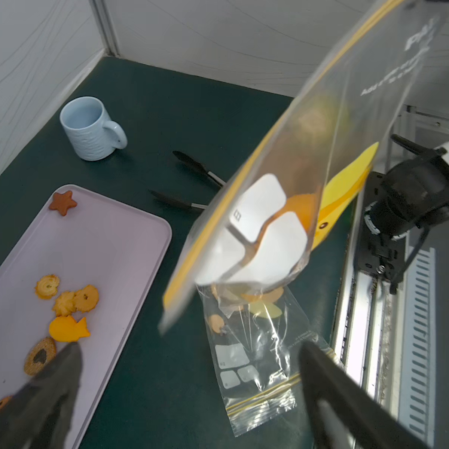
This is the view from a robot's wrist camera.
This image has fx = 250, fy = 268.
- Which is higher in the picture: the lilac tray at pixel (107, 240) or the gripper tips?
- the lilac tray at pixel (107, 240)
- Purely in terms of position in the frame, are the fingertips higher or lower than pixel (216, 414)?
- higher
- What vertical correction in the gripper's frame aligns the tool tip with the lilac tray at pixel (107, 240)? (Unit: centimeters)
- down: 16.1 centimeters
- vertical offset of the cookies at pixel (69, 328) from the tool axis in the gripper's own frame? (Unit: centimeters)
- down: 23.7 centimeters
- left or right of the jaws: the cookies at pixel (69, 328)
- left
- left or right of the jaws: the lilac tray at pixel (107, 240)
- left
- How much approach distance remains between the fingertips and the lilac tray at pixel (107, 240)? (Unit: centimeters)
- about 33.8 centimeters
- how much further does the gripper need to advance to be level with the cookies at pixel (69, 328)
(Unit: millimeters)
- about 216 millimeters
